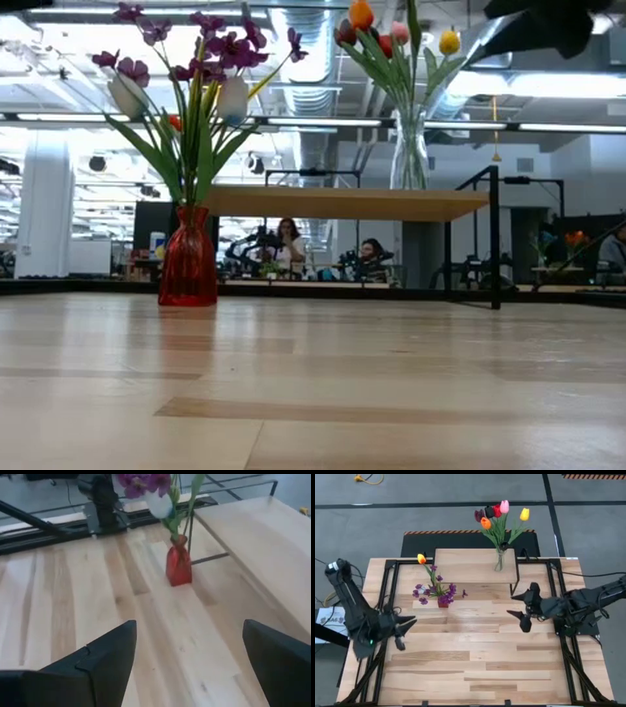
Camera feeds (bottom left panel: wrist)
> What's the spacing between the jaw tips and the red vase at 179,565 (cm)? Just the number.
35.9
